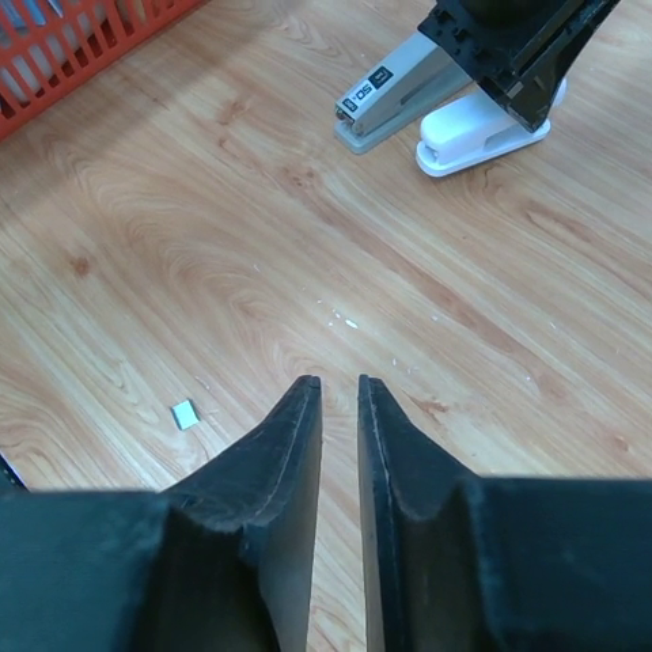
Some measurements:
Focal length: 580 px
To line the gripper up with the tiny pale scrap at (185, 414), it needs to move 9 cm to the left.
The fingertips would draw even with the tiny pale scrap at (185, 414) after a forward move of 11 cm.
